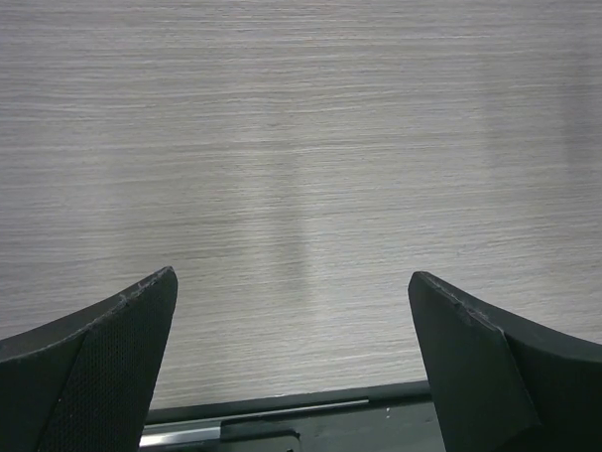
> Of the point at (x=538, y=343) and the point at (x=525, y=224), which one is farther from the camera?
the point at (x=525, y=224)
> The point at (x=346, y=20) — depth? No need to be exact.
15 inches
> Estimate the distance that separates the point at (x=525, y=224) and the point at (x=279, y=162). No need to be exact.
10 inches
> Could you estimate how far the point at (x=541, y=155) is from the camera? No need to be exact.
15 inches
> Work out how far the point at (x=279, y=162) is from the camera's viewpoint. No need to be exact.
14 inches
